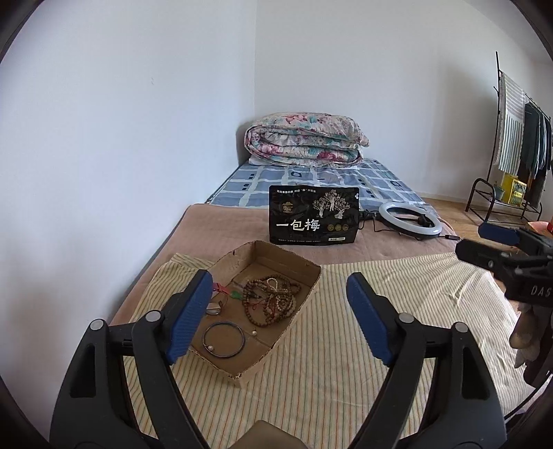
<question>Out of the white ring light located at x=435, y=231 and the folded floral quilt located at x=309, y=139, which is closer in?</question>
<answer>white ring light</answer>
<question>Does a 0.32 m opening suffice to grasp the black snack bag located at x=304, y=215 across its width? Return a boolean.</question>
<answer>True</answer>
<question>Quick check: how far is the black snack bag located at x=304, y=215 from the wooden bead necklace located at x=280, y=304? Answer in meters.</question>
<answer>0.241</answer>
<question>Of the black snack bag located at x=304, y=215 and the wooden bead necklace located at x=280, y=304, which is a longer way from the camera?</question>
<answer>black snack bag</answer>
